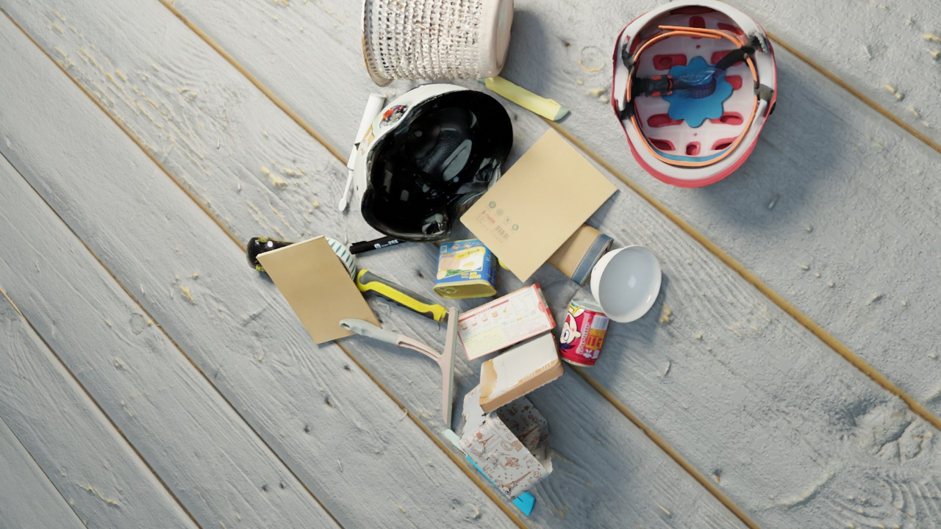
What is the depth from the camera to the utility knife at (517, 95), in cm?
109.3
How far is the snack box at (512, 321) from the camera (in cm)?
109.4
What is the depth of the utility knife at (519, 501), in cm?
116.6
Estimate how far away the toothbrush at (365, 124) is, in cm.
121.3
